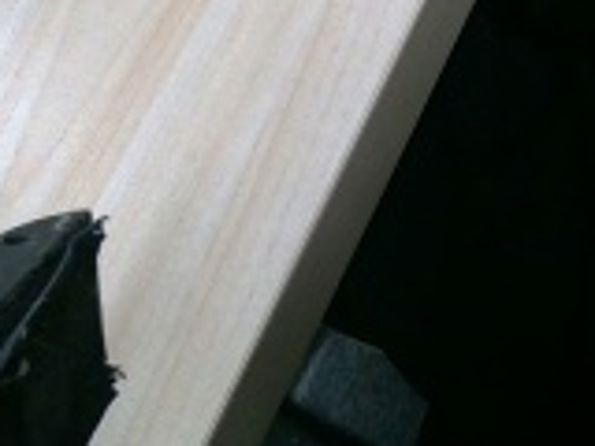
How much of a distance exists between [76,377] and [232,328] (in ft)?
0.136

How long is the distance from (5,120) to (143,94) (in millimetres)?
35

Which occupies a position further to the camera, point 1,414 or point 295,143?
point 295,143

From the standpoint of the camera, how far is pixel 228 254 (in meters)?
0.135

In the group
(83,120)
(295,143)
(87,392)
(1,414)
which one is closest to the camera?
(1,414)

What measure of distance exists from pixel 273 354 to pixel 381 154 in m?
0.038

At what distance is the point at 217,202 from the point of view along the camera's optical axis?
139mm

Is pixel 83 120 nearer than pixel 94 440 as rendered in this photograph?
No

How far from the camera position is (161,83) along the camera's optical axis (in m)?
0.152

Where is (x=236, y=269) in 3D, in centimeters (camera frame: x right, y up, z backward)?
(-1.0, -0.8, -13.4)

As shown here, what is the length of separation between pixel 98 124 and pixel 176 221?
0.029 metres

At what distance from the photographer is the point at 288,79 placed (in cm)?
13.9

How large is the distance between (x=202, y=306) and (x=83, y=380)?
41 millimetres

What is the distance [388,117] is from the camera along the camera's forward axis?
0.446 ft

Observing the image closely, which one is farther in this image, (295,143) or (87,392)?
(295,143)

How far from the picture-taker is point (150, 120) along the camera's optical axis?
0.150 m

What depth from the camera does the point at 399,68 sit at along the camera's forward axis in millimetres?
134

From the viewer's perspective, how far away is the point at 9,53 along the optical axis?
0.570 feet

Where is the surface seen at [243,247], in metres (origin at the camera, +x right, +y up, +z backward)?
(-0.009, -0.004, -0.134)

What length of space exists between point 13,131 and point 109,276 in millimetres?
43

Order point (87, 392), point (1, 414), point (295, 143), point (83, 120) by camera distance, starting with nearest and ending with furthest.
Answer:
1. point (1, 414)
2. point (87, 392)
3. point (295, 143)
4. point (83, 120)

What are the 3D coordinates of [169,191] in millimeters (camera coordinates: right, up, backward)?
(-23, 6, -144)

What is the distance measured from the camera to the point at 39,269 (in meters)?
0.084
